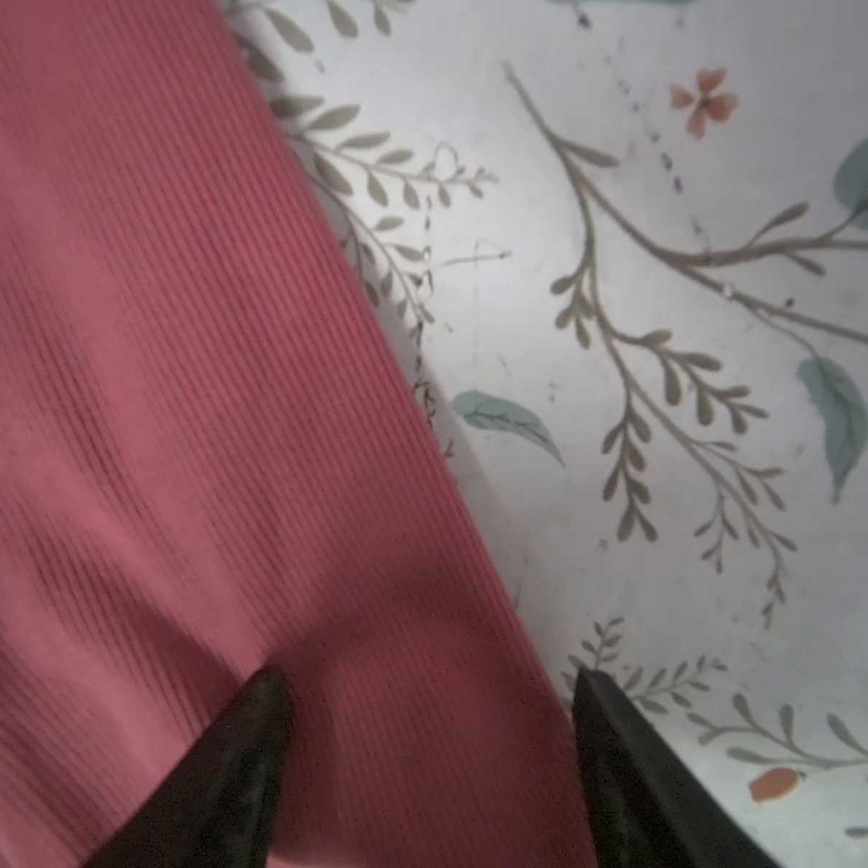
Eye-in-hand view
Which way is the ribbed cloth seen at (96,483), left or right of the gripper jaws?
left
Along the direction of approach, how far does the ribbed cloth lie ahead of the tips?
1.6 centimeters
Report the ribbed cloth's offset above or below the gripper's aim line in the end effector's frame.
up by 3.7 centimeters
